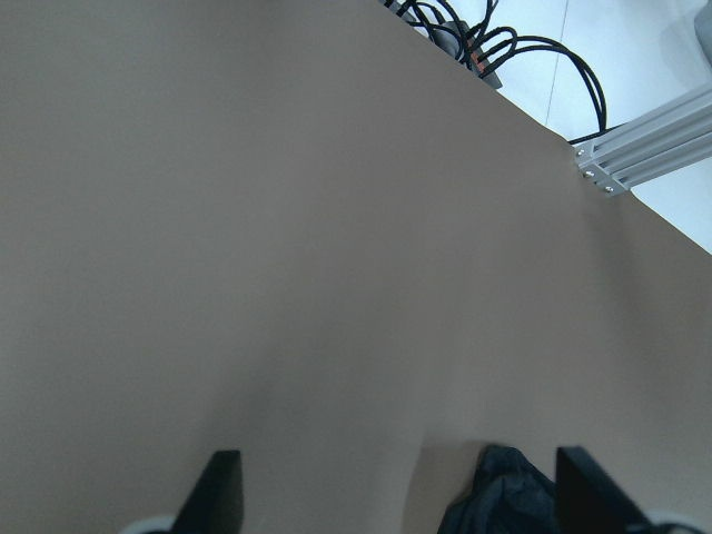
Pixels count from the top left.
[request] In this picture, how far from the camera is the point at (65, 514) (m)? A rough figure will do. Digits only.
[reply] 0.27
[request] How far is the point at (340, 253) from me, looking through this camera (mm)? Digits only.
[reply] 395
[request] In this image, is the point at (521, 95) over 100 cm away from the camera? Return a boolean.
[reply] false
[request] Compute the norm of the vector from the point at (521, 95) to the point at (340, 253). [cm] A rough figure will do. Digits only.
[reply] 43
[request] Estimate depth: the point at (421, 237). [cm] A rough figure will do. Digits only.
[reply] 44
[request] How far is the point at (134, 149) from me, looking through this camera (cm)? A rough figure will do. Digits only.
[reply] 33
